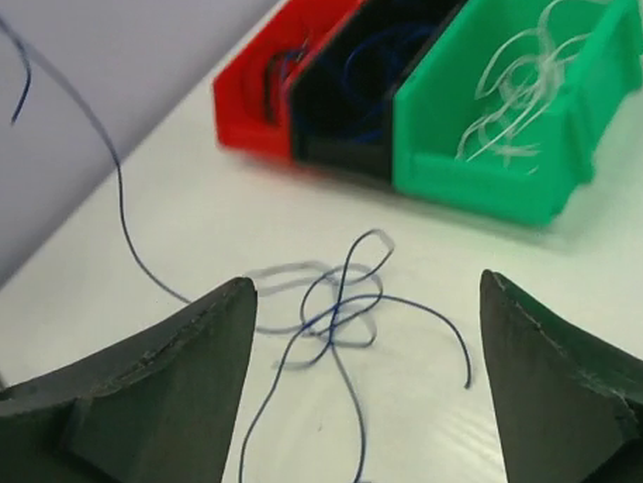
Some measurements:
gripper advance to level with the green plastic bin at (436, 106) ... 0.24 m.
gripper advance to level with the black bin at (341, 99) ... 0.31 m.
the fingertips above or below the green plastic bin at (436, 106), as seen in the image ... Below.
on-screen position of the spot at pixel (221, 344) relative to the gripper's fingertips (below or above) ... Below.
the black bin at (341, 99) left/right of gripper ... Left.
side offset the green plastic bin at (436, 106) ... Right 0.04 m.
